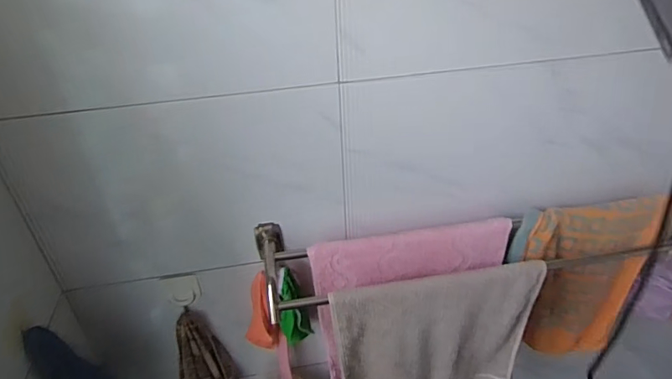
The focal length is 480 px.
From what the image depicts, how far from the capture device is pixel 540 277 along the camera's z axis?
29.46 inches

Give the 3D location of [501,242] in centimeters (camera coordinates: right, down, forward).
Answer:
(27.7, 8.9, 79.8)

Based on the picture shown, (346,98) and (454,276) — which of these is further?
(454,276)

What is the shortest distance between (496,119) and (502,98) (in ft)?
0.119

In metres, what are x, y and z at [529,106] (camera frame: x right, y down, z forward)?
(0.298, -0.128, 0.733)

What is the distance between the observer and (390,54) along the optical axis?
64.5cm

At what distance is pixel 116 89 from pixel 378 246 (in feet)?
1.471

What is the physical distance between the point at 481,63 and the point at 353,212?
1.007ft

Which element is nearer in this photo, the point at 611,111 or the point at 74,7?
the point at 74,7

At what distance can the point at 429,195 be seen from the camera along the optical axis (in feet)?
2.693

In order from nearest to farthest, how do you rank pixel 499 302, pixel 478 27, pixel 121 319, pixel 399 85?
1. pixel 478 27
2. pixel 399 85
3. pixel 499 302
4. pixel 121 319

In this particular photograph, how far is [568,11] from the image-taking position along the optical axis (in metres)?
0.591

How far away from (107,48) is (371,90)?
1.154 ft

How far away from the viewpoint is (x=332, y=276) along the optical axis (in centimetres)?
78.4

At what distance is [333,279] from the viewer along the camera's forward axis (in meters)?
0.791

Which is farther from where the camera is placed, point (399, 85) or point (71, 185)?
point (71, 185)

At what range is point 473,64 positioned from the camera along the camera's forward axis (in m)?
0.657

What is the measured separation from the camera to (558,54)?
62.7 centimetres

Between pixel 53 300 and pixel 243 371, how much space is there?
14.84 inches

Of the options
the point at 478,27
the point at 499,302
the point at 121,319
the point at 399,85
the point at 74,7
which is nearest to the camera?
the point at 74,7

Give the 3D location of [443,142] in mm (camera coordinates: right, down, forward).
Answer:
(174, -77, 771)

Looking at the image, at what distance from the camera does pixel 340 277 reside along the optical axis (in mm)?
788

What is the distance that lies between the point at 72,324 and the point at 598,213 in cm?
91.5
